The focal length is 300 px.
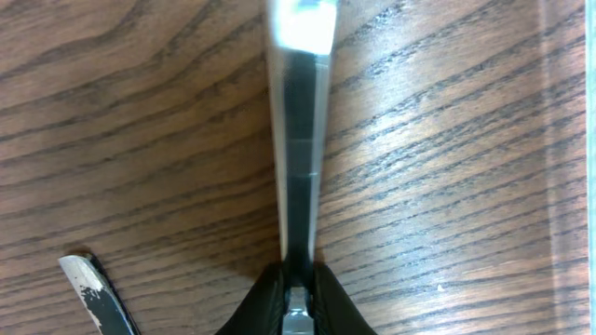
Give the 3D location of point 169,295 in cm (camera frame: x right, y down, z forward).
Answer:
(-4.4, 4.3, 10.2)

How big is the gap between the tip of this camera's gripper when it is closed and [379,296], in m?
0.030

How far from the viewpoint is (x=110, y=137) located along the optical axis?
0.086m

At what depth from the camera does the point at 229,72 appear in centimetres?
7.9

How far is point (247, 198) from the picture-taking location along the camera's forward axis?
0.091 m

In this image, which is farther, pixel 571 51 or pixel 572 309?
pixel 572 309

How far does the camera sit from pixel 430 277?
9.8 centimetres

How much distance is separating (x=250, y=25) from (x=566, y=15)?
0.255 ft

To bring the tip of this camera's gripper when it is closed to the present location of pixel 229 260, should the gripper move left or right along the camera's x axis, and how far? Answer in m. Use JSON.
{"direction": "left", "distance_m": 0.022}

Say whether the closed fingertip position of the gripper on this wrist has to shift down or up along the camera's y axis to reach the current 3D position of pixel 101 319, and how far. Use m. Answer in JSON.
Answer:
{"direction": "down", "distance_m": 0.019}

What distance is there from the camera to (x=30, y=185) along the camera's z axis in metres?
0.091

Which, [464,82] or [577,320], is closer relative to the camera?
[464,82]

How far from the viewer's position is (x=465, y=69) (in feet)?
0.255

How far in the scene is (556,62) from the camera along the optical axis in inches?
3.03

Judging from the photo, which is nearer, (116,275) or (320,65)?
(320,65)

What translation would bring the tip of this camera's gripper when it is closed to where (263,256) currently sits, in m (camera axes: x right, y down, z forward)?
(-0.011, -0.005, 0.001)

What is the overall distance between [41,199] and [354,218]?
0.096 m

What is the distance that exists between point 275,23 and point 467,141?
6.1 cm

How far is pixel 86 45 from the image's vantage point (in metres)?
0.078

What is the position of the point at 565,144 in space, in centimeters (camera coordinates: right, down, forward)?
(7.4, -0.7, 8.3)

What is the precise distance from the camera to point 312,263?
0.096 m

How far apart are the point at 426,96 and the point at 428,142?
13 millimetres

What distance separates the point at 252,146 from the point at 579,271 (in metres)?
0.111

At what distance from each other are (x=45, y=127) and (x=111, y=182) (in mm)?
23

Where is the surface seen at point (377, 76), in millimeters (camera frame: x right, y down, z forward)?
(20, -24, 79)
